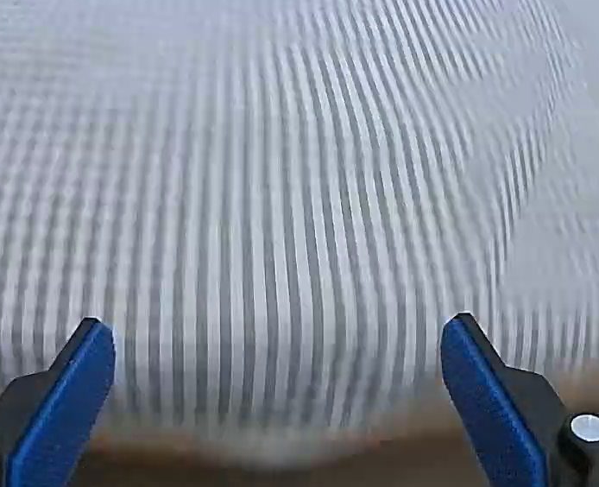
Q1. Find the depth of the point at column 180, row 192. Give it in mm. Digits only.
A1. 307

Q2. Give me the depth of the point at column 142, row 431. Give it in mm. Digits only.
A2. 308

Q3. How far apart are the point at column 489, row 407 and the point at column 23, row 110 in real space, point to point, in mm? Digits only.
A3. 331

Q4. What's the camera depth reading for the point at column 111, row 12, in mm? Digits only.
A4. 382

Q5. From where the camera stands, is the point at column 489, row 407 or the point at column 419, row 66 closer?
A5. point at column 489, row 407

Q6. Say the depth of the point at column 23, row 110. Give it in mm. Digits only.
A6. 312

